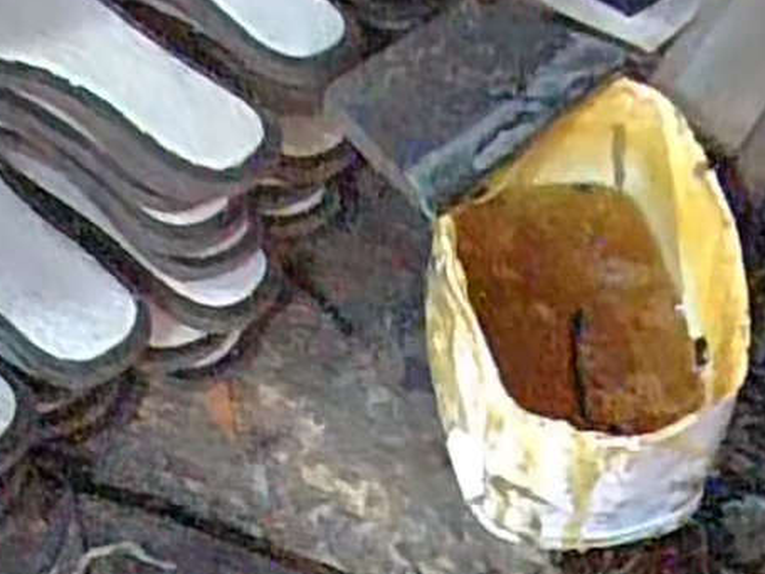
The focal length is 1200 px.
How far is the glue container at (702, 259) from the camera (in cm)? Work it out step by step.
Edge pixels: (608, 83), (608, 549)
Real size ≈ 22.0 cm
Apparent size = 549 − 83 = 466 px
Distance from the camera = focal length × real size / apparent size = 1200 × 22.0 / 466 = 56.7 cm
